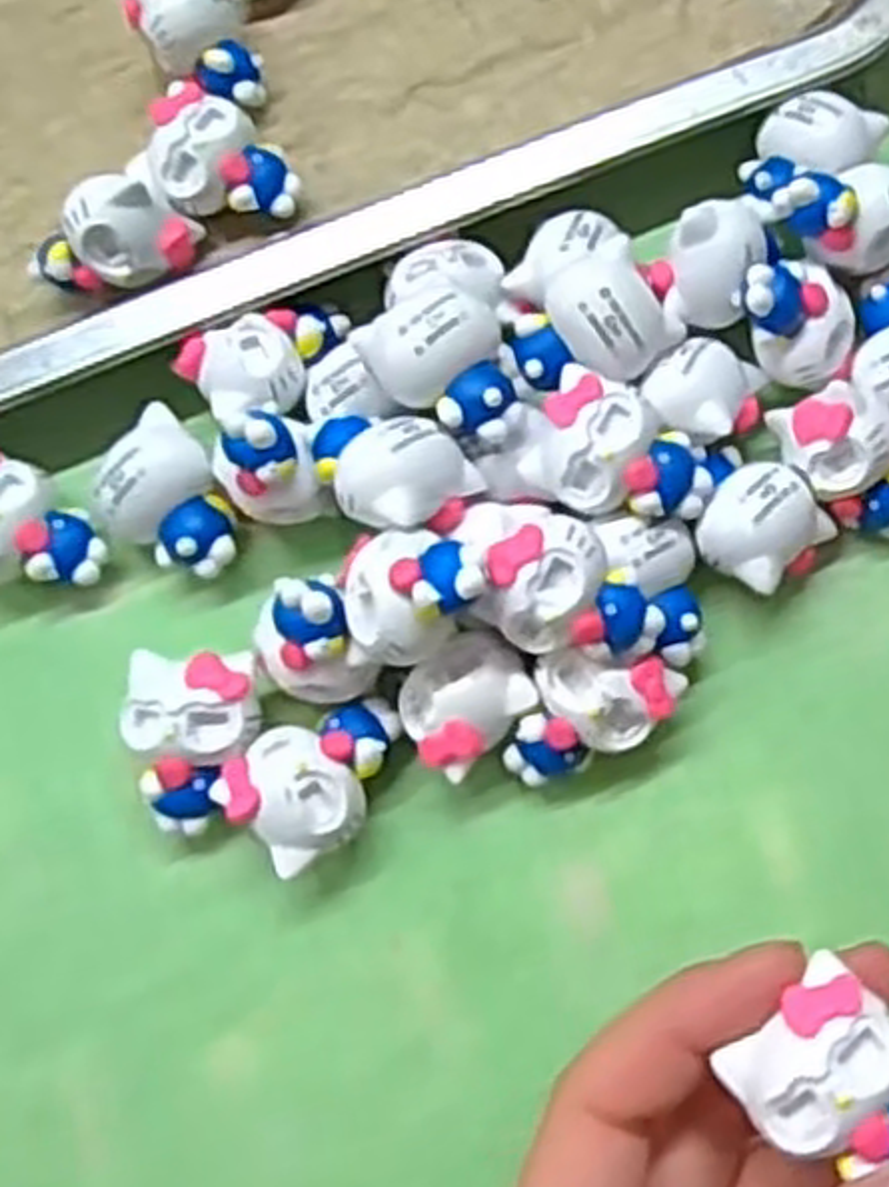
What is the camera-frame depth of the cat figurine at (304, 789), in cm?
26.5
